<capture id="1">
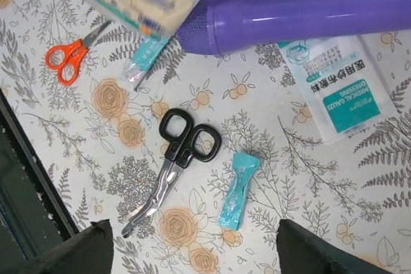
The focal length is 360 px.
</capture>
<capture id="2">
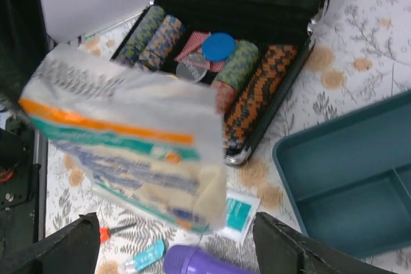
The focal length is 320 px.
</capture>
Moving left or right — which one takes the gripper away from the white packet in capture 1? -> Left
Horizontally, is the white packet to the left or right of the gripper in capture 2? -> Left
